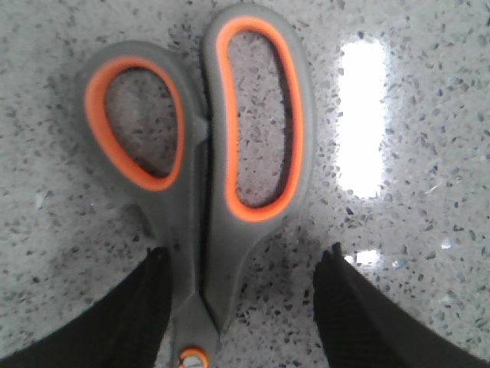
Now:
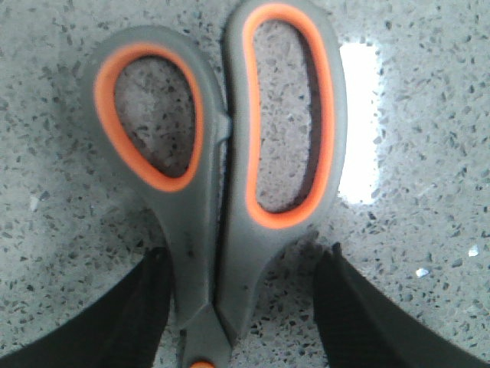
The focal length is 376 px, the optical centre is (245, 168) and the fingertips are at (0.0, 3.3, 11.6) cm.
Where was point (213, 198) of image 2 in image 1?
[197, 196]
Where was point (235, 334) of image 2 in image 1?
[221, 321]
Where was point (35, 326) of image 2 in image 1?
[40, 315]
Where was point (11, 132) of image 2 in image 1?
[19, 136]
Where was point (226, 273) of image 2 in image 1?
[210, 264]
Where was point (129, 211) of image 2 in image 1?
[126, 208]
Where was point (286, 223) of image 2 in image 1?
[263, 216]
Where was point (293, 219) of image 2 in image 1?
[270, 212]
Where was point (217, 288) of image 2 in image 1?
[203, 279]
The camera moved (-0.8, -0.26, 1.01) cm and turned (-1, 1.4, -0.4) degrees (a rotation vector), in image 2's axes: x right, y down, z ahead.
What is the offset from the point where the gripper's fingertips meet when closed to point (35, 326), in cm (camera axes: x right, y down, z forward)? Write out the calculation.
In image 1: (40, 315)
Lens distortion: small
Corrected for the turn = (40, 315) rotated by (1, -1.4, 0.4) degrees = (28, 308)
Shift in y = 308 - 326 = -18 px
Pixels from centre = 308 - 168 = 140 px
Depth = (focal length * move down - pixels from centre * move ahead) / shift = (376 * (-0.26) - 140 * 1.01) / (-18) = (-97.76 - 141.4) / (-18) = -239.16 / (-18) = 13.3 cm
Right of the camera: about -7.3 cm
Down from the camera: about 5.5 cm
Offset = (right, down, depth) - fingertips = (-7.3, 5.5, 13.3) - (0.0, 3.3, 11.6) = (-7.3, 2.2, 1.7) cm
Would closing now pinch that exact spot? no
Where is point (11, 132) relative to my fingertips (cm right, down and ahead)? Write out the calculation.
In image 1: (19, 136)
Lens distortion: small
Corrected for the turn = (19, 136) rotated by (1, -1.4, 0.4) degrees = (6, 127)
Shift in x = 6 - 11 = -5 px, too small to triangulate
Depth: about 12.4 cm
Right of the camera = (x - centre x) * depth / focal length = (11 - 245) * 12.4 / 376 = -7.7 cm
Down from the camera = (y - centre y) * depth / focal length = (132 - 168) * 12.4 / 376 = -1.2 cm
Offset = (right, down, depth) - fingertips = (-7.7, -1.2, 12.4) - (0.0, 3.3, 11.6) = (-7.7, -4.5, 0.8) cm
Would closing now pinch that exact spot? no
